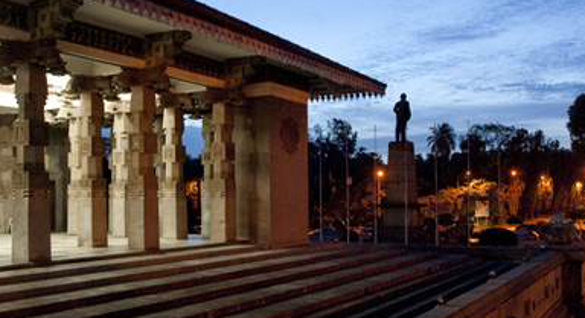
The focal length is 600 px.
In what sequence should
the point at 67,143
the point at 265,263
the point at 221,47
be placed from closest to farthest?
the point at 265,263, the point at 221,47, the point at 67,143

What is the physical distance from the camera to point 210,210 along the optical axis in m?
13.1

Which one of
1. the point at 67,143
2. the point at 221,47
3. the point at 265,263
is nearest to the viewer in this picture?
the point at 265,263

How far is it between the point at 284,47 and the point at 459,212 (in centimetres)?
3003

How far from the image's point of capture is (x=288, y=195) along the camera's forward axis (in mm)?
13754

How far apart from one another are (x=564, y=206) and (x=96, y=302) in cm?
6122

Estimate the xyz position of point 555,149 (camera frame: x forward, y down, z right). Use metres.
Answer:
(63.11, -0.93, 28.00)

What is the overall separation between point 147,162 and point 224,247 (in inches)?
88.1

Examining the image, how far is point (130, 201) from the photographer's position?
35.6 ft

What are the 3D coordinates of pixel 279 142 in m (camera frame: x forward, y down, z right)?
(13.63, -0.36, -0.28)

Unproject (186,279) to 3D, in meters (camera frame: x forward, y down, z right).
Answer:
(8.20, 1.65, -1.44)

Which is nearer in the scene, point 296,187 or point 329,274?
point 329,274

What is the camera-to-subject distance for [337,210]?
3707 centimetres

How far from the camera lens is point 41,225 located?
8810 mm

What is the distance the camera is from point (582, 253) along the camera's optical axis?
14911mm

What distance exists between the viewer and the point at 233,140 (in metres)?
13.7

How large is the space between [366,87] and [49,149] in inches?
360

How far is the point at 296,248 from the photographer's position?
12.5 metres

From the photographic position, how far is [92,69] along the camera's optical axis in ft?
38.8

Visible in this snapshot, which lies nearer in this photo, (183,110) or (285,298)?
(285,298)

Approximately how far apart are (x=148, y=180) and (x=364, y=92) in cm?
665

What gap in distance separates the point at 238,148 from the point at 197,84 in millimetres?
1667

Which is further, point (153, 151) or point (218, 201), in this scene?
point (218, 201)
